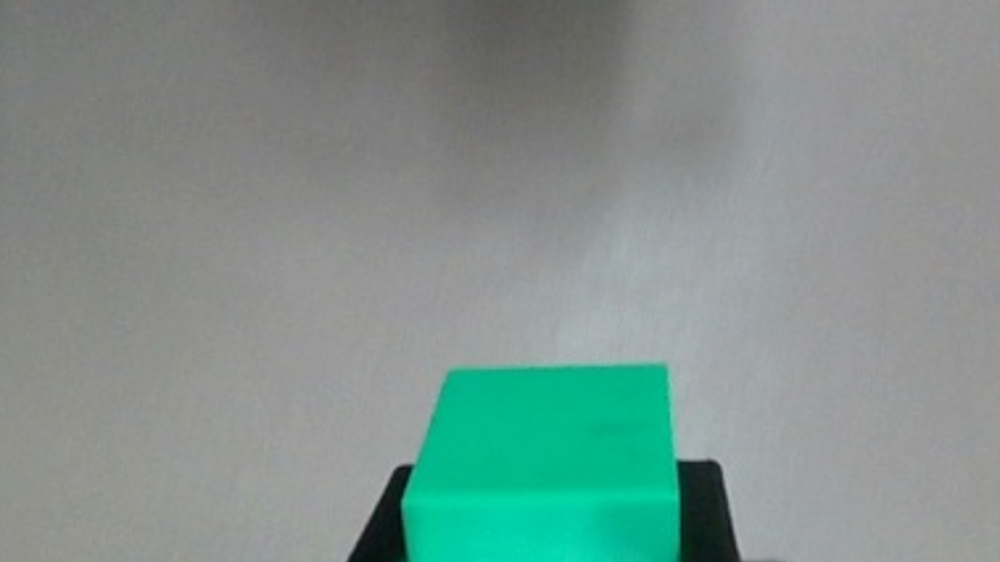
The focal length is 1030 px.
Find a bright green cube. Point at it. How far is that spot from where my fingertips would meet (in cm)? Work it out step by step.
Where the fingertips would meet: pixel (556, 515), depth ≈ 16.4 cm
Bright green cube: pixel (544, 494), depth ≈ 12.5 cm
Ahead = object depth - fingertip depth = 12.5 - 16.4 = -3.9 cm
Right of the fingertips ≈ 0.1 cm
Down from the fingertips ≈ -1.7 cm
Total distance = sqrt(ahead^2 + right^2 + down^2) = sqrt((-3.9)^2 + 0.1^2 + (-1.7)^2) = 4.3 cm
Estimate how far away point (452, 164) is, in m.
0.283
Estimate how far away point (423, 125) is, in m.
0.281
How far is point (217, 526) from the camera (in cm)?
29.2
